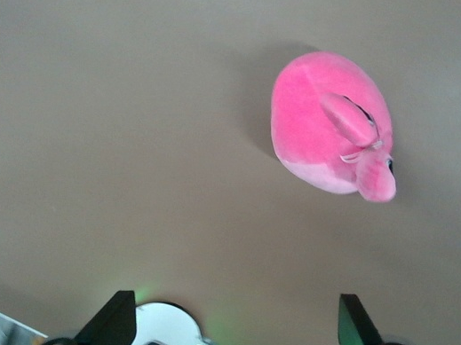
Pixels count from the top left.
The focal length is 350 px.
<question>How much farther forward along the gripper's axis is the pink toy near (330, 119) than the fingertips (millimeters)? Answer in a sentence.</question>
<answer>Moving straight along its axis, the tool tip reaches the level of the pink toy near (330, 119) after 188 millimeters.</answer>
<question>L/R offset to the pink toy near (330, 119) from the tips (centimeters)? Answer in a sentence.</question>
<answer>The lateral shift required before the jaws line up with the pink toy near (330, 119) is 8.1 centimeters to the right.</answer>
